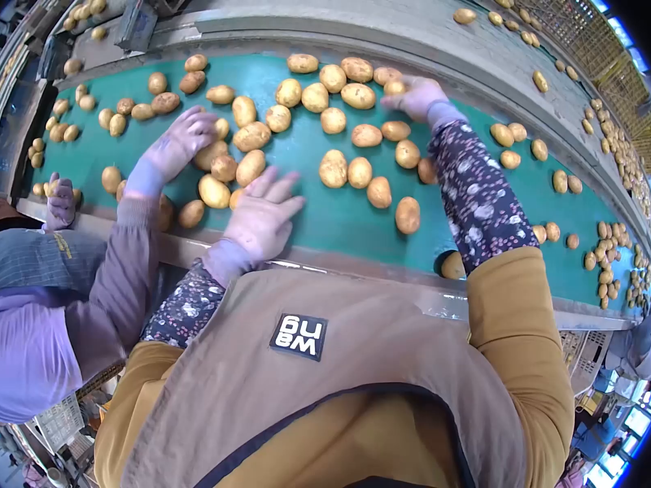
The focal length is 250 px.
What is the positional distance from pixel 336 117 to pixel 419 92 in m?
0.14

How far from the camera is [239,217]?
33.3 centimetres

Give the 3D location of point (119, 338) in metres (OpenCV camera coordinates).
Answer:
(-0.247, 0.114, 0.212)

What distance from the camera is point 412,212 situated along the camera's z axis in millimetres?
383

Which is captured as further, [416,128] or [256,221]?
[416,128]

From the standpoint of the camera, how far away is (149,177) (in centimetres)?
27.4

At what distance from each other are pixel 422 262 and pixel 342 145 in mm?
241

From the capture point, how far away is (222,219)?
15.78 inches

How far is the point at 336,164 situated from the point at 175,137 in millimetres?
249

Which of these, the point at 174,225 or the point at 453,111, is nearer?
the point at 453,111

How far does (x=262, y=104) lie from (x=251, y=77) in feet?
0.25

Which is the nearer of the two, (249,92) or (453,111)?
(453,111)

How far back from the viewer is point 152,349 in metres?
0.24

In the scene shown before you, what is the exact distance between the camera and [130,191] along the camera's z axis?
0.26 m

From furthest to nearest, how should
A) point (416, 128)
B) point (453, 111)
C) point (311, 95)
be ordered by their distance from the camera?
point (416, 128) > point (311, 95) > point (453, 111)

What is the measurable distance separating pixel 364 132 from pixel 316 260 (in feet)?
0.73

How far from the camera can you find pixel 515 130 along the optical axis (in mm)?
390

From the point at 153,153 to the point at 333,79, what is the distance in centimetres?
31.6

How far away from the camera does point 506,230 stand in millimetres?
212

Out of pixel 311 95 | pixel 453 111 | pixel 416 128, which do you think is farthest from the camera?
pixel 416 128

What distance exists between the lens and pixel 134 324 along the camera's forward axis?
24.0cm

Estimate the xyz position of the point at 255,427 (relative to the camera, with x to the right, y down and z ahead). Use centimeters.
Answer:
(-4.1, 11.2, 12.0)

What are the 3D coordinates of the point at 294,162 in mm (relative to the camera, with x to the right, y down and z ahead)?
(-50, -136, 403)
